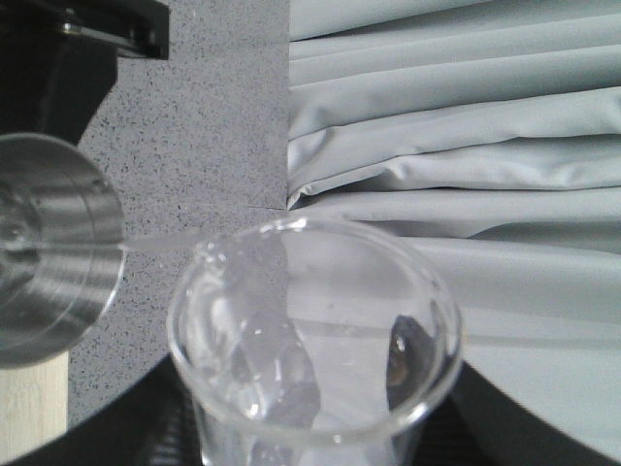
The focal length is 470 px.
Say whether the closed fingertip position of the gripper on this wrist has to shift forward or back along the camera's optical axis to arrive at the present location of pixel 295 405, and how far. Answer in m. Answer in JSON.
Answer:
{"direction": "back", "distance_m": 0.023}

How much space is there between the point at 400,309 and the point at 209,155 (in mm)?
332

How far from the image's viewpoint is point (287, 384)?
0.098 meters

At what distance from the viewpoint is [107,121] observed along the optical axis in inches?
12.03

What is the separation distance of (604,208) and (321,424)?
449 millimetres

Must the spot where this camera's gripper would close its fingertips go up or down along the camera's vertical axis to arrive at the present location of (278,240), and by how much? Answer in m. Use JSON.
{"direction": "up", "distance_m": 0.028}

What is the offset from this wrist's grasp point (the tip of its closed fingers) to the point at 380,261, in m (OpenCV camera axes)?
(0.017, -0.022, 0.006)

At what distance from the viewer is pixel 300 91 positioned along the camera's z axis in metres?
0.567

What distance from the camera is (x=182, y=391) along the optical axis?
3.26 inches

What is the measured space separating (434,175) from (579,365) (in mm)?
259

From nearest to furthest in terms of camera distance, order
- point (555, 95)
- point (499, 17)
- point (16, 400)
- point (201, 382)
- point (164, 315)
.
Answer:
1. point (201, 382)
2. point (16, 400)
3. point (164, 315)
4. point (555, 95)
5. point (499, 17)

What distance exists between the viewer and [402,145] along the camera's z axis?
506 millimetres

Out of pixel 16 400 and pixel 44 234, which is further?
pixel 16 400

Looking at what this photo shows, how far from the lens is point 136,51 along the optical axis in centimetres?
16.0

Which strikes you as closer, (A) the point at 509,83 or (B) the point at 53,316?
(B) the point at 53,316

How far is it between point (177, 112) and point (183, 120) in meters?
0.010

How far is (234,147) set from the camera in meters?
0.456

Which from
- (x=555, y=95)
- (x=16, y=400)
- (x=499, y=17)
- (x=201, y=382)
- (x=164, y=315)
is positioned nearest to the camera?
(x=201, y=382)

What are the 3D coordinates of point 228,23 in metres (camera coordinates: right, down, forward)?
(-0.079, -0.184, 0.442)

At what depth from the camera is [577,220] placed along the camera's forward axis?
17.97 inches

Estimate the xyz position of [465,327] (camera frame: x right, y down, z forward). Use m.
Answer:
(0.171, 0.118, 0.539)

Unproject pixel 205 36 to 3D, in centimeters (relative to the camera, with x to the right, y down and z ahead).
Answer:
(-9.3, -15.8, 40.7)

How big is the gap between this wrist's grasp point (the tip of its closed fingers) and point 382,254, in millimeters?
30

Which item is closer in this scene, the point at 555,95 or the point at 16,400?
the point at 16,400

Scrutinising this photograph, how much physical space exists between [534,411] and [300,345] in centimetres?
50.4

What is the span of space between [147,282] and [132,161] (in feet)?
0.286

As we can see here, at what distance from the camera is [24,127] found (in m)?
0.113
